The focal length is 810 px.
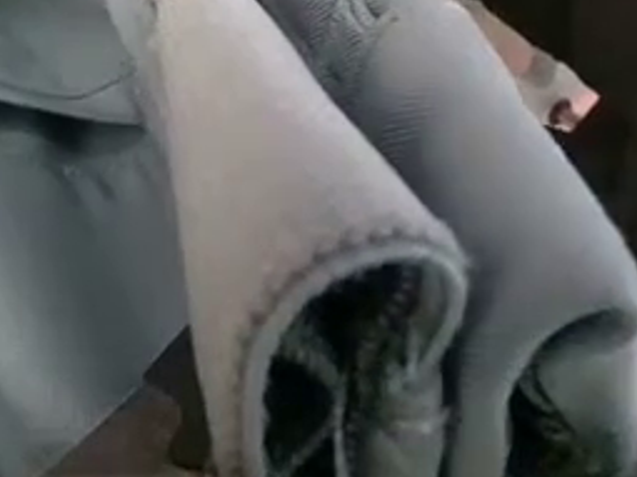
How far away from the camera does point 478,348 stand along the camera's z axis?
0.075 meters

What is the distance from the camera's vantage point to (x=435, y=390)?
0.074m

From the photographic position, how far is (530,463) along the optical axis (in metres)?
0.064

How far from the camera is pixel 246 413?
64 mm

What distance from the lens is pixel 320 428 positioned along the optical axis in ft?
0.229

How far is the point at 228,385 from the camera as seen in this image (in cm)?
6.6

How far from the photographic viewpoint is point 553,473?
0.206 ft

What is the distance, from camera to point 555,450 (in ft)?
0.219

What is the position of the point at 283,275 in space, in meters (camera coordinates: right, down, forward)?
(-0.003, 0.003, 0.067)

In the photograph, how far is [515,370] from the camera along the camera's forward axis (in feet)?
0.239

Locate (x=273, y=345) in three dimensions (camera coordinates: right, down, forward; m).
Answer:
(-0.004, 0.009, 0.066)

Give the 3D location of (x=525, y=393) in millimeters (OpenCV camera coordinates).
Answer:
(18, 14, 75)
